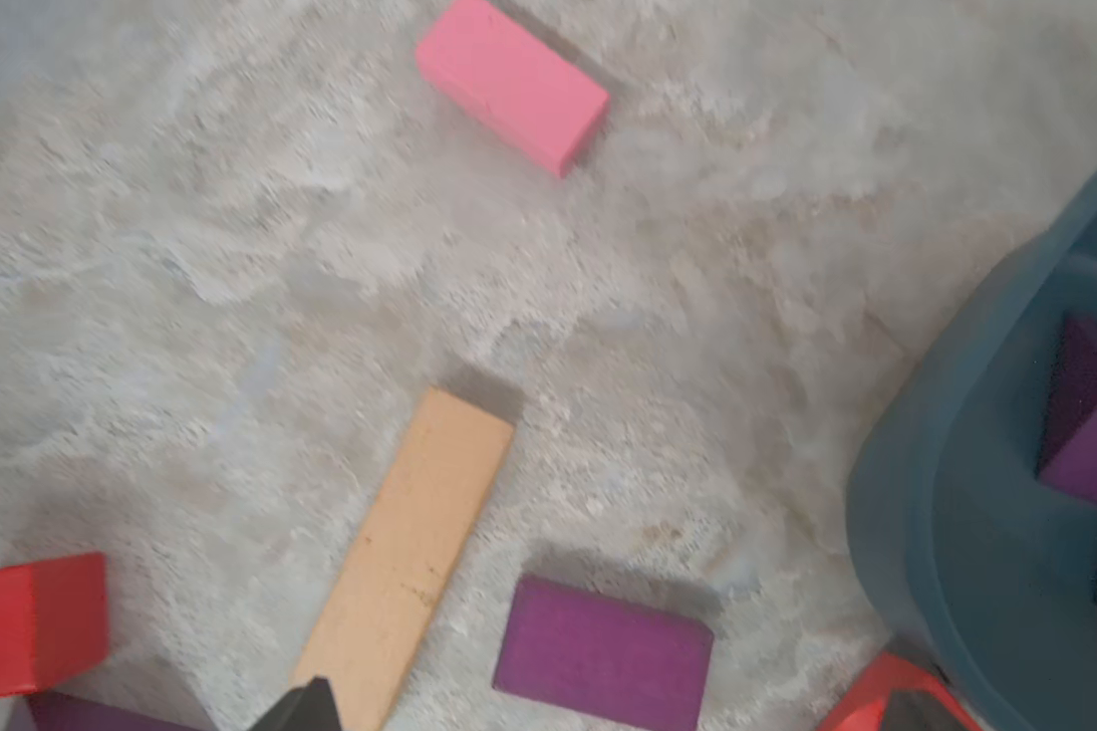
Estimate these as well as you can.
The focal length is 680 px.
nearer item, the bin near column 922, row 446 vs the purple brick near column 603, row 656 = bin
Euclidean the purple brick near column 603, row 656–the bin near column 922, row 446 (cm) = 10.4
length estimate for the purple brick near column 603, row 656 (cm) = 5.9
